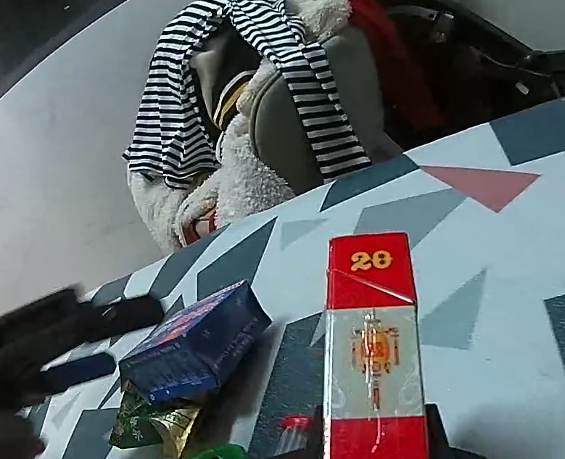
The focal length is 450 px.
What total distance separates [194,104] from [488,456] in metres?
0.803

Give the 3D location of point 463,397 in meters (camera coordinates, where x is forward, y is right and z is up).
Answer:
(0.188, 0.085, -0.079)

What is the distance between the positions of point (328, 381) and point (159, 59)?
0.956 m

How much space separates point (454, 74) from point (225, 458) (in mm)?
957

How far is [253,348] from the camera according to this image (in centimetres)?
32.6

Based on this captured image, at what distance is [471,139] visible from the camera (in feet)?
1.315

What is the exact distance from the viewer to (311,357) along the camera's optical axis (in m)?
0.281

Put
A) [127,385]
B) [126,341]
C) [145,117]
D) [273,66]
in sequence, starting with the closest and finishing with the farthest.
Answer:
[127,385] < [126,341] < [273,66] < [145,117]

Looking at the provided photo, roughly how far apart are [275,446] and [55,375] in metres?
0.163

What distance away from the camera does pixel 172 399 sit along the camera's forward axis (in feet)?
0.910

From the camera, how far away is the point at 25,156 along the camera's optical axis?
103.7 cm

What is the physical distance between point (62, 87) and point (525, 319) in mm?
1197

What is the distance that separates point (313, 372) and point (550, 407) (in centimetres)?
14.8

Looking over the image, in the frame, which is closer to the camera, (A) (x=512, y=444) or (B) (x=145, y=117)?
(A) (x=512, y=444)

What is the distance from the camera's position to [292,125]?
0.674 metres

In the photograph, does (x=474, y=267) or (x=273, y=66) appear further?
(x=273, y=66)

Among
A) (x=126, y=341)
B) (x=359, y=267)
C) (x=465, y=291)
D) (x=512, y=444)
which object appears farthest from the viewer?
(x=126, y=341)

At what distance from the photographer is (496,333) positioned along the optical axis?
0.206m

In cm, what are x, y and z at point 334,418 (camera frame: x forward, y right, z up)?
(9.3, 1.1, -4.2)

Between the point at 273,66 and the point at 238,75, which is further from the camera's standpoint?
the point at 238,75

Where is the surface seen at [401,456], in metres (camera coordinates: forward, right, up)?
(0.083, 0.024, -0.048)

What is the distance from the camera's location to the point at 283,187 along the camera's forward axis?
0.667 metres

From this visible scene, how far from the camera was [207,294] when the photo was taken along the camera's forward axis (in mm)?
455
